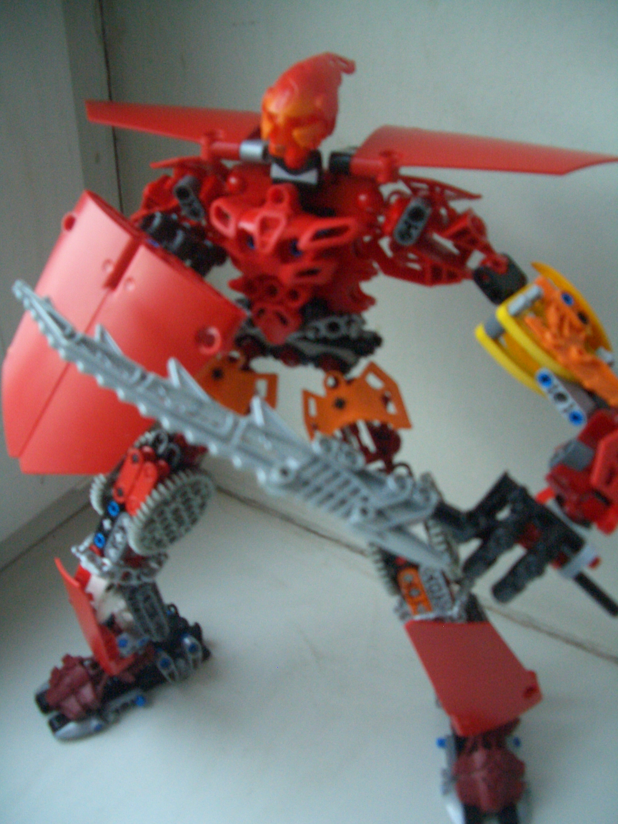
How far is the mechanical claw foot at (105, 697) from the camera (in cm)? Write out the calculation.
Endpoints: (42, 713), (199, 626)
Real size: about 7.6 cm
Apparent size = sqrt((199 - 42)^2 + (713 - 626)^2) = 179 px
Focal length: about 830 px
Depth = focal length * real size / apparent size = 830 * 7.6 / 179 = 35.2 cm
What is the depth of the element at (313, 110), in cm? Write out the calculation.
Endpoints: (328, 52), (287, 168)
Real size: about 4.1 cm
Apparent size = sqrt((328 - 287)^2 + (168 - 52)^2) = 123 px
Depth = focal length * real size / apparent size = 830 * 4.1 / 123 = 27.7 cm
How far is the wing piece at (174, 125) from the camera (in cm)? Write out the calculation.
Endpoints: (87, 116), (258, 129)
Real size: about 6.6 cm
Apparent size = sqrt((258 - 87)^2 + (129 - 116)^2) = 171 px
Depth = focal length * real size / apparent size = 830 * 6.6 / 171 = 32.0 cm
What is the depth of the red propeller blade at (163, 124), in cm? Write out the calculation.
Endpoints: (87, 116), (258, 128)
Real size: about 6.6 cm
Apparent size = sqrt((258 - 87)^2 + (128 - 116)^2) = 171 px
Depth = focal length * real size / apparent size = 830 * 6.6 / 171 = 32.0 cm
